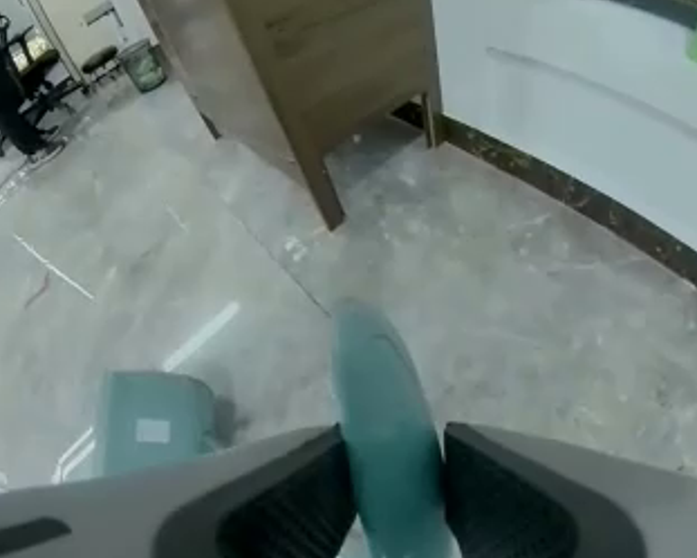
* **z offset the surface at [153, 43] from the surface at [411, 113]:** 31.5 inches
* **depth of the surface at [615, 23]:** 15.8 inches
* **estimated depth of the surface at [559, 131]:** 25.1 inches
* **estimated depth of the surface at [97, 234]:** 46.3 inches
